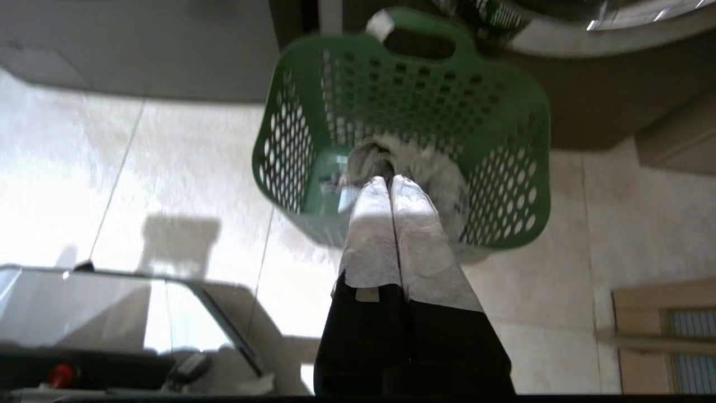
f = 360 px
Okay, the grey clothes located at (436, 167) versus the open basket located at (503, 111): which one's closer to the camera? The open basket.
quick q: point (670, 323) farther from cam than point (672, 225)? Nope.
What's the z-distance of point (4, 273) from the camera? About 446 mm.
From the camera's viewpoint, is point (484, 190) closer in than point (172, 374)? Nope.
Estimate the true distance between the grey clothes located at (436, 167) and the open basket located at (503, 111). About 154 mm.
